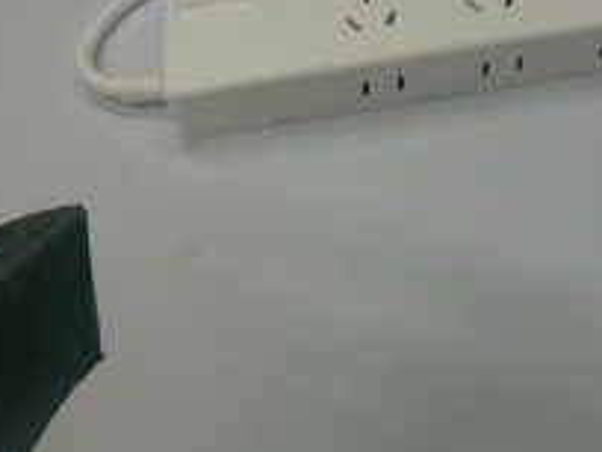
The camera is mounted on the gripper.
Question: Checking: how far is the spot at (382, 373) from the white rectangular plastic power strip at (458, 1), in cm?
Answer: 13.5

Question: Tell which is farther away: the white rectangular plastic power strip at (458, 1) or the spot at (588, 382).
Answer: white rectangular plastic power strip at (458, 1)

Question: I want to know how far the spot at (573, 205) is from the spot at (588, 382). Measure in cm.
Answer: 5.8

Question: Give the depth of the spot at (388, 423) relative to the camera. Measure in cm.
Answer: 17.5

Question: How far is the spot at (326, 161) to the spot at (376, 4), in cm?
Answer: 6.1

